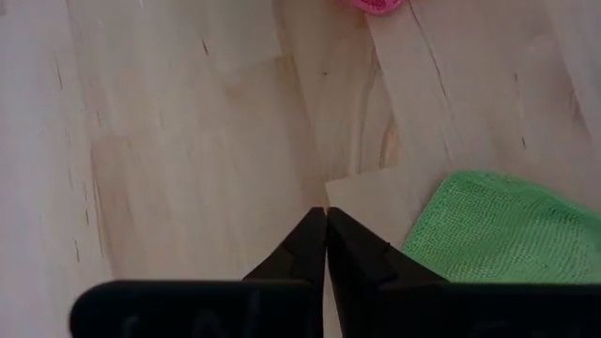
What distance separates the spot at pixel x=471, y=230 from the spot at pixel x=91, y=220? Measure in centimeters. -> Close to 21.6 centimeters.
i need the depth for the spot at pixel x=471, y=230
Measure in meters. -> Roughly 0.151 meters.
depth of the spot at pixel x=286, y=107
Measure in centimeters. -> That's 17.5 centimeters.
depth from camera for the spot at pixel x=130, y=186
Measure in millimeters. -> That's 183 millimeters.
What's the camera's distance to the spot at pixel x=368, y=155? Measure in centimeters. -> 16.7 centimeters, roughly.
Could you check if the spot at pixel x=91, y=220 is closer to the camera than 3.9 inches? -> No.
